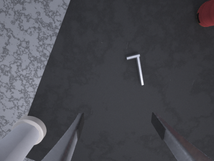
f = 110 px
Input: Looking at the image, how far left or right of the fingertips is the hex key near (x=138, y=65)? Use centimetres.
Output: right 6.6
